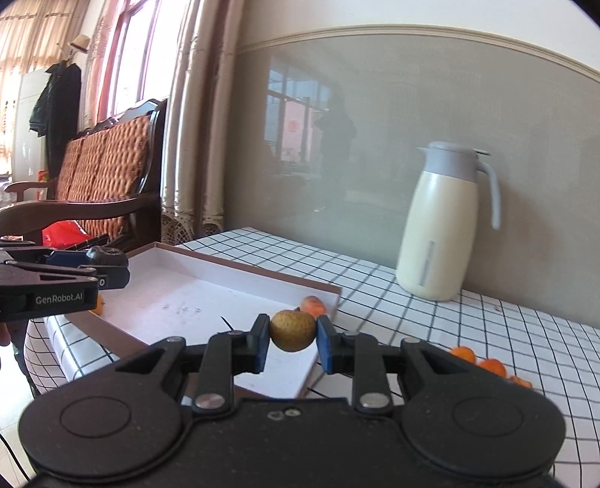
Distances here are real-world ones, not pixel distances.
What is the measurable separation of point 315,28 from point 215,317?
0.736m

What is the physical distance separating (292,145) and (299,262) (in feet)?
1.033

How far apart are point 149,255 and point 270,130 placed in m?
0.464

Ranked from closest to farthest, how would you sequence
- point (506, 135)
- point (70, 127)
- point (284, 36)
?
point (506, 135)
point (284, 36)
point (70, 127)

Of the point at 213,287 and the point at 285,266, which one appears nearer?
the point at 213,287

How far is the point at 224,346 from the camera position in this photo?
0.086 m

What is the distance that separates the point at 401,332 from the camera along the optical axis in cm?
36.1

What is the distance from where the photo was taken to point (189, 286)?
0.415 metres

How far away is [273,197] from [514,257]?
0.612 m

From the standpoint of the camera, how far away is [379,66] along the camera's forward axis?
1.676ft

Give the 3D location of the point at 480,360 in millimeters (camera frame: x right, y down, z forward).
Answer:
(251, 141, 294)

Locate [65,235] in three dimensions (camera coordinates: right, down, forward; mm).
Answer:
(-903, -80, 831)

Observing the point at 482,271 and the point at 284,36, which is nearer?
the point at 482,271

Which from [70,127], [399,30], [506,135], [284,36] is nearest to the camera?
[506,135]

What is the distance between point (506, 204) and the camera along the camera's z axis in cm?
44.0

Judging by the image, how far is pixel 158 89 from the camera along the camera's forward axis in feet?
3.754

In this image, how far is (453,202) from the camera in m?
0.397

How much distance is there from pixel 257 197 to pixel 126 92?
163.8 centimetres

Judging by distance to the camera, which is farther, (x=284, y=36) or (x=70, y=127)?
(x=70, y=127)

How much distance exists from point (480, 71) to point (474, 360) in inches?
21.88

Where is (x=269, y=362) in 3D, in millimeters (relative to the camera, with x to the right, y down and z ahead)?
(-26, 115, 285)

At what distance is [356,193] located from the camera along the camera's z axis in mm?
619

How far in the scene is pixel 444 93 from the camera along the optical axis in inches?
17.86
